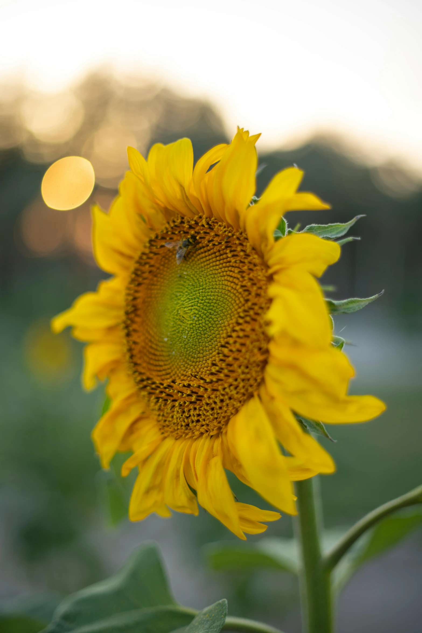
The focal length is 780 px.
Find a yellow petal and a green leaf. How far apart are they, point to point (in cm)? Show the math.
Yellow petal: at (319, 393), depth ≈ 33.5 cm
Green leaf: at (255, 555), depth ≈ 48.6 cm
Gap across the image ≈ 11.7 cm
Depth gap = 48.6 − 33.5 = 15.1 cm
Distance = √(gap across the image² + depth gap²) = √(11.7² + 15.1²) = 19.1 cm
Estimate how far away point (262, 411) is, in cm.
35.5
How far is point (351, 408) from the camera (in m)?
0.332
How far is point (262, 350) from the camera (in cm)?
36.8
